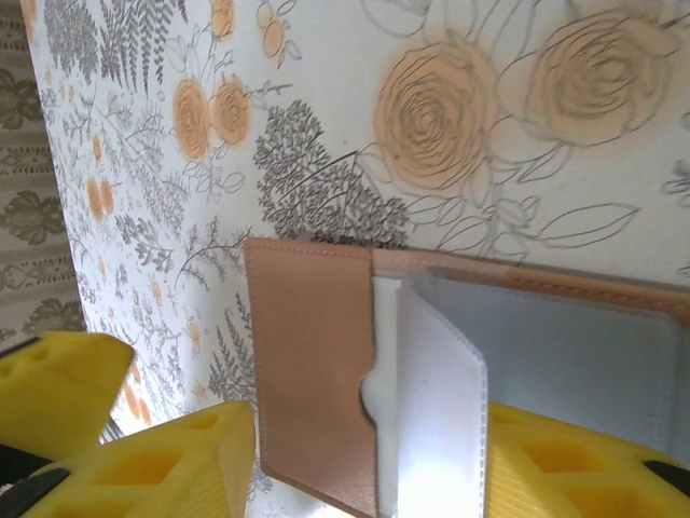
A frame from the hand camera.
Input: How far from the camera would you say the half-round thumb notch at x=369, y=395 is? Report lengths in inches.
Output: The camera is 5.7 inches from the half-round thumb notch at x=369, y=395.
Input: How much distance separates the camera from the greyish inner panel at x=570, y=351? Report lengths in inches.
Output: 3.9 inches or so.
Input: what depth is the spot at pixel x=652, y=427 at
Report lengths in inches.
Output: 3.6 inches.
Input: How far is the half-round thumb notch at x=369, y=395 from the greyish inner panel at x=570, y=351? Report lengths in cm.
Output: Best guess: 6.9 centimetres.
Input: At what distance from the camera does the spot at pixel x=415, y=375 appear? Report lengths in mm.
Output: 124 millimetres, roughly.
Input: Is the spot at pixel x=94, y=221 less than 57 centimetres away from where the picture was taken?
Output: Yes
